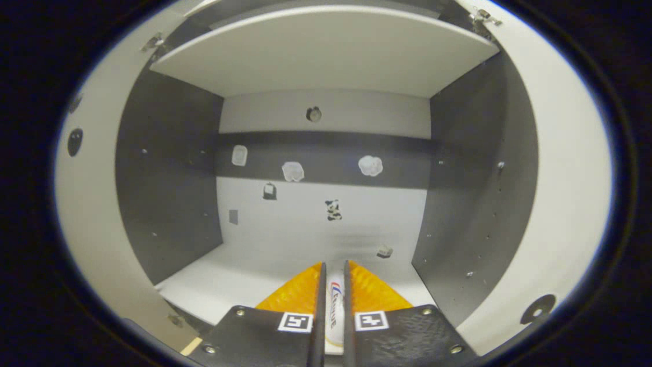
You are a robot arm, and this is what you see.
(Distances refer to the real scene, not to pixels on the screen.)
> If I drew a straight line from point <252, 90> to point <395, 126>, how long would it be? Tell me briefly.
Just about 32.0 cm.
> Which of these is closer to the viewer: point <362, 246> or point <457, 115>? Answer in a sentence.
Point <457, 115> is closer to the camera.
> From this vantage point, how far off is point <395, 126>? Answer in a sentence.
I'd say 33.9 cm.
> Give an estimate of the distance between point <199, 216> and point <457, 115>. Tell me briefly.
Looks like 54.4 cm.
> what's the real distance point <373, 217> to point <362, 246>
Answer in a sentence.
They're about 7.9 cm apart.
> Is point <373, 217> in excess of 55 cm from the lens?
No.
> Range to point <380, 184>? Tell me briefly.
About 35.8 cm from the camera.
> What's the camera's distance to point <199, 216>? Tell me briefly.
34.1 cm.
